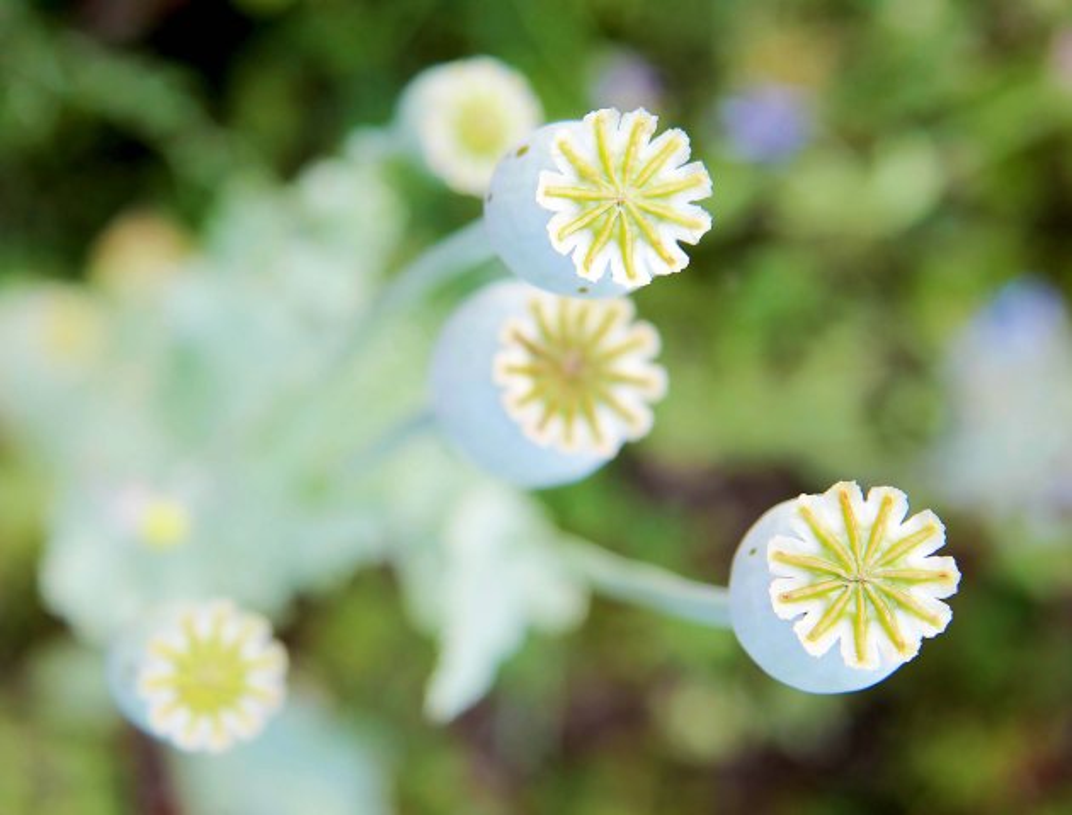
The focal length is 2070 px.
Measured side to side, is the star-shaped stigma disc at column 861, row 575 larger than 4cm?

No.

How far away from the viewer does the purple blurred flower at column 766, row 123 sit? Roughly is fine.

43cm or so.

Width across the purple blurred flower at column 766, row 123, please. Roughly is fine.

I'd estimate 2cm.

